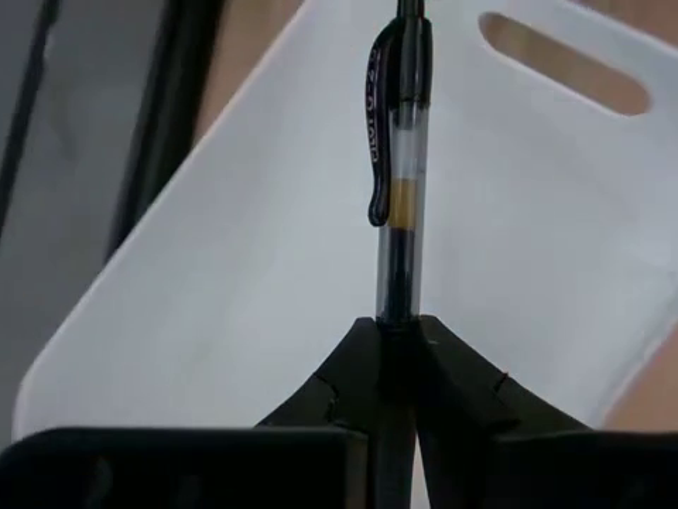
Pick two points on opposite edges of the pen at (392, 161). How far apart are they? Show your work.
Physical size ≈ 1.1 cm
Edge pixels: (372, 161), (425, 161)
Apparent size = 425 - 372 = 53 px
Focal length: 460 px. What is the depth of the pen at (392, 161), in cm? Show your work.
Depth = focal length * physical size / apparent size = 460 * 1.1 / 53 = 9.5 cm
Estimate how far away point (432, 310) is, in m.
0.192
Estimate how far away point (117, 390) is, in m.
0.161
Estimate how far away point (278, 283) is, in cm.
21.0
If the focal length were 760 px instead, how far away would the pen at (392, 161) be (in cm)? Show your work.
Depth = focal length * physical size / apparent size = 760 * 1.1 / 53 = 15.8 cm
